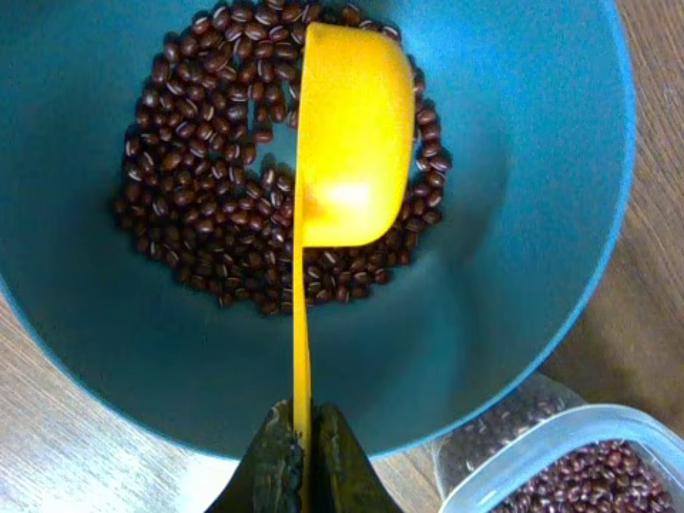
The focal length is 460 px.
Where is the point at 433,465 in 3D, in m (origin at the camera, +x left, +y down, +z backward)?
(-0.055, 0.125, -0.280)

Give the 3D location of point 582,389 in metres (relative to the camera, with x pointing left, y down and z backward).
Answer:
(-0.140, 0.078, -0.278)

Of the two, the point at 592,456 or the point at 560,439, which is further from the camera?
the point at 592,456

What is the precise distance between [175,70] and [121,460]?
213 millimetres

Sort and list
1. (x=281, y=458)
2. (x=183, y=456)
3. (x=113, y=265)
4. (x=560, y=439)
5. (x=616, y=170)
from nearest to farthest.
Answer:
(x=281, y=458) → (x=616, y=170) → (x=113, y=265) → (x=560, y=439) → (x=183, y=456)

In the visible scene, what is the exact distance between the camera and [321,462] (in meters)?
0.07

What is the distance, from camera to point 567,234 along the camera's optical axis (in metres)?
0.14

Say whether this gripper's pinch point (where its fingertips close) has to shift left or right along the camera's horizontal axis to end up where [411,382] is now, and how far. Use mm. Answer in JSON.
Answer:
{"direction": "right", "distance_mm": 30}

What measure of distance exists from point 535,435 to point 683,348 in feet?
0.47

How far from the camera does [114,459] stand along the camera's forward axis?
0.25 m

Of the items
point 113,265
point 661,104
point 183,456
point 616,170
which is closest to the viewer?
point 616,170

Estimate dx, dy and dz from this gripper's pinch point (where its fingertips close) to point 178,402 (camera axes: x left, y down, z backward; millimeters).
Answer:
(45, 11, -48)

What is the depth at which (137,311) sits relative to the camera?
0.16 m

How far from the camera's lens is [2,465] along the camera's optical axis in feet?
0.80

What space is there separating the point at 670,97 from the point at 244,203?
0.691ft

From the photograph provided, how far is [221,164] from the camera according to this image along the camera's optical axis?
175mm

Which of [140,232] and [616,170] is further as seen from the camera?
[140,232]

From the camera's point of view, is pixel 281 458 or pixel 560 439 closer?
pixel 281 458

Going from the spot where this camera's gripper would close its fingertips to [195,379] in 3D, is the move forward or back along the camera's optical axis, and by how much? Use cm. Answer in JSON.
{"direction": "forward", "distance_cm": 5.8}

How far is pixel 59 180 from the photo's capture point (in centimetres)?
13.9

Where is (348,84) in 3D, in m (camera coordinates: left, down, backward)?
(-0.002, -0.044, -0.120)

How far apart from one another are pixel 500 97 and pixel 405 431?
0.368 ft

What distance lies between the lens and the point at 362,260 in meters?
0.19

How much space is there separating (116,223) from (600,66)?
159 millimetres

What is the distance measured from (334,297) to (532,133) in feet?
0.31

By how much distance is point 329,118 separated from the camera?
4.64 inches

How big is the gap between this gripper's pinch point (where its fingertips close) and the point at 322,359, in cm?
8.1
